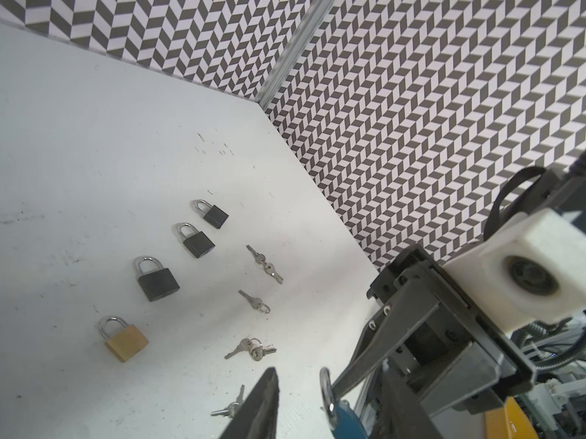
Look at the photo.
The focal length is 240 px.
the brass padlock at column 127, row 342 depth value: 23.7 centimeters
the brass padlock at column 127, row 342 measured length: 4.5 centimeters
